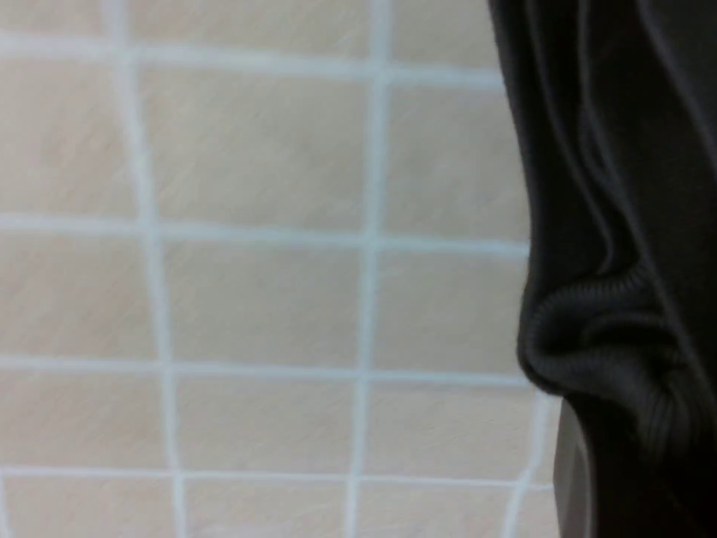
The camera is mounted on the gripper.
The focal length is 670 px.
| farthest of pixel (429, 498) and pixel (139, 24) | pixel (429, 498) |
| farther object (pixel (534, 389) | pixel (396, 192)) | pixel (534, 389) |
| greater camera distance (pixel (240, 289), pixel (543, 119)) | pixel (240, 289) |
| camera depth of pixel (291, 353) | 6.5 inches |
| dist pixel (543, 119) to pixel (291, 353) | 3.2 inches |
